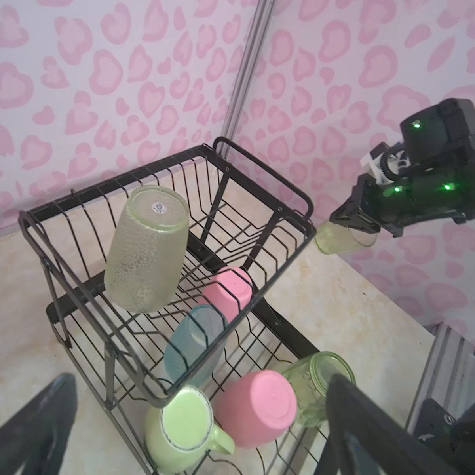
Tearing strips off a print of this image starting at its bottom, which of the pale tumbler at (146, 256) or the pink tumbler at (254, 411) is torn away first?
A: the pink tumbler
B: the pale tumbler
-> A
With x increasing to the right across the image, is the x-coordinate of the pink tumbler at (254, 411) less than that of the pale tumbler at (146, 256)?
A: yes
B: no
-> B
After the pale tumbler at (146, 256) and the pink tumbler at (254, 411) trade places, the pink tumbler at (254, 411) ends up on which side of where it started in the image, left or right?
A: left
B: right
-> A
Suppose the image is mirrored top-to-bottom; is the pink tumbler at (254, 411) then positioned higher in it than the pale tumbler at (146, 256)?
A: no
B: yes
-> B
